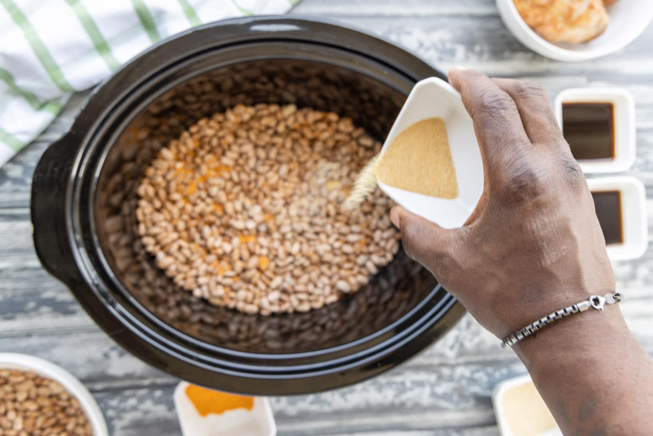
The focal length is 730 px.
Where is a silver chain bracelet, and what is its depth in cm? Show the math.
Location: (561, 314)
Opposite edges: (501, 343), (620, 293)
Apparent size = sqrt((620 - 501)^2 + (343 - 293)^2) = 129 px
Physical size: about 6.8 cm
Distance = focal length * physical size / apparent size = 730 * 6.8 / 129 = 38.5 cm
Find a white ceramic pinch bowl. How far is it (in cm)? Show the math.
Location: (460, 148)
Opposite edges: (432, 77), (450, 228)
Apparent size = sqrt((450 - 432)^2 + (228 - 77)^2) = 152 px
Physical size: about 9.3 cm
Distance = focal length * physical size / apparent size = 730 * 9.3 / 152 = 44.7 cm
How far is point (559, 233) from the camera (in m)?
0.386
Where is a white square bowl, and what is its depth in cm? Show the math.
Location: (619, 124)
Opposite edges: (589, 87), (627, 169)
Apparent size = sqrt((627 - 589)^2 + (169 - 87)^2) = 90 px
Physical size: about 6.8 cm
Distance = focal length * physical size / apparent size = 730 * 6.8 / 90 = 55.2 cm
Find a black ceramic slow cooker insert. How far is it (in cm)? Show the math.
Location: (132, 275)
Opposite edges: (149, 50), (322, 390)
Apparent size = sqrt((322 - 149)^2 + (390 - 50)^2) = 381 px
Physical size: about 24.3 cm
Distance = focal length * physical size / apparent size = 730 * 24.3 / 381 = 46.6 cm
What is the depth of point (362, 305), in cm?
52.7
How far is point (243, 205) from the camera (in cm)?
54.8
